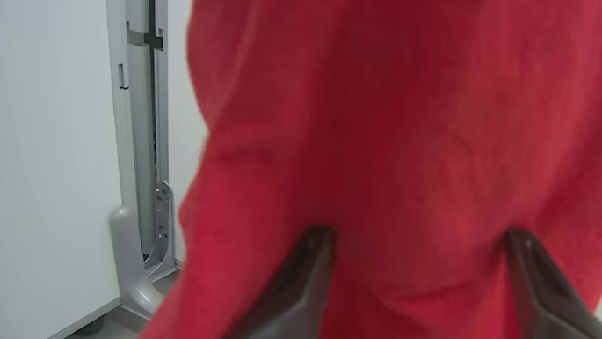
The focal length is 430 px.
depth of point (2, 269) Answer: 61.8 cm
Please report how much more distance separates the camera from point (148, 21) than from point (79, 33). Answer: 12.5 cm
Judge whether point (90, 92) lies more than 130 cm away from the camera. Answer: no
